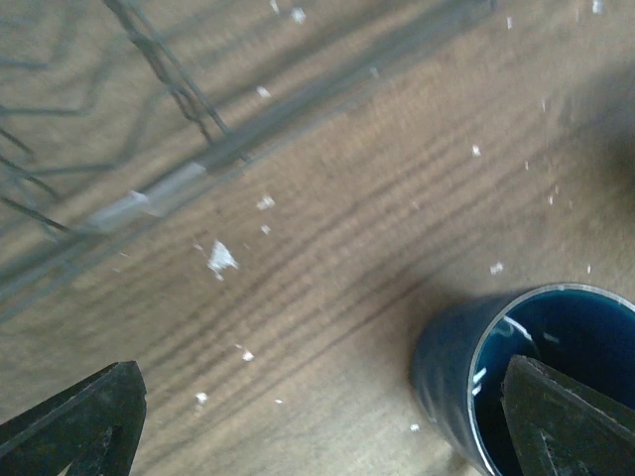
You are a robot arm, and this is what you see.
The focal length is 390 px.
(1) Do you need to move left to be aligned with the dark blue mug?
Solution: No
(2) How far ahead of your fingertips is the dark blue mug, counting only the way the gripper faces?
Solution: Around 8.3 centimeters
